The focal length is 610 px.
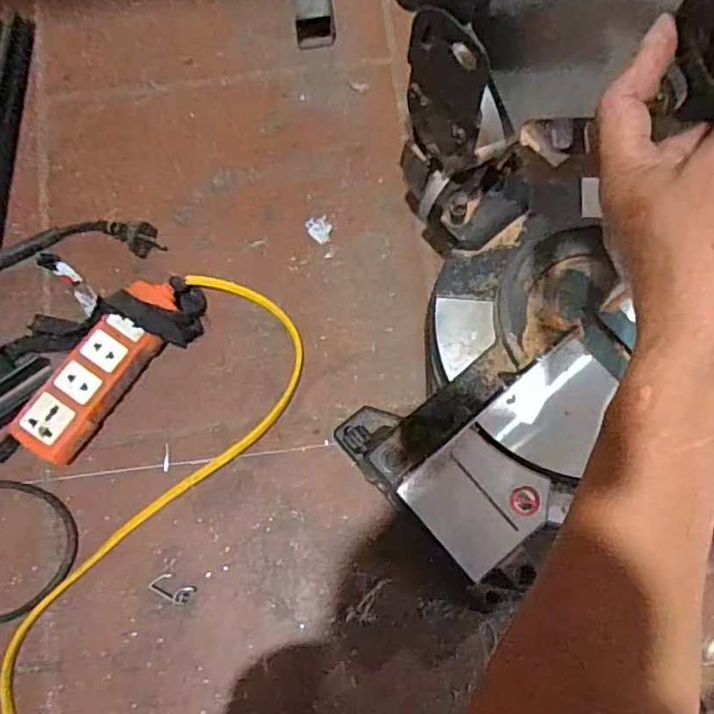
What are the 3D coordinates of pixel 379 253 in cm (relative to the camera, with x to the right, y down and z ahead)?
(2.4, -10.7, 66.2)

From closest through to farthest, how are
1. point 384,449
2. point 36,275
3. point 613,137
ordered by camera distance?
point 613,137 → point 384,449 → point 36,275

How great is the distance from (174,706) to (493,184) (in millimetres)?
562

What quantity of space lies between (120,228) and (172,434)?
23.2 centimetres

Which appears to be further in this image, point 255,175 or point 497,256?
point 255,175

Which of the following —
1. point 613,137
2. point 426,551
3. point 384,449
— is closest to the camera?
point 613,137

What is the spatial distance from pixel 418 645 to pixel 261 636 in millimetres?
147

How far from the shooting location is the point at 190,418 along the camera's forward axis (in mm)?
611

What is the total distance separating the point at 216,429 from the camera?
2.006ft

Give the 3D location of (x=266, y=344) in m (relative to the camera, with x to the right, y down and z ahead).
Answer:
(-0.093, -0.010, 0.630)

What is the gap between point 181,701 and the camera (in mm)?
526

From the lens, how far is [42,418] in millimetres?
566

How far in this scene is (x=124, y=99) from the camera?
72.7cm

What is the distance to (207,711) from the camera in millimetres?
523

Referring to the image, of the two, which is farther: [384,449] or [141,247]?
[141,247]

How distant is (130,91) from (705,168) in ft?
2.170

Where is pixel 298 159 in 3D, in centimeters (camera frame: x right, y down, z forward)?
(-6.4, -21.4, 70.1)

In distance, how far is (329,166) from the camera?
2.283 feet

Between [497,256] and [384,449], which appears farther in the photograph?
[497,256]

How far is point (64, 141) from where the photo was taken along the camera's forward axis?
71.0 cm

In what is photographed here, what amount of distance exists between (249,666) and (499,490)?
0.923 feet

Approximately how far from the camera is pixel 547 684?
0.778 ft

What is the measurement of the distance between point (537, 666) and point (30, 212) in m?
0.678
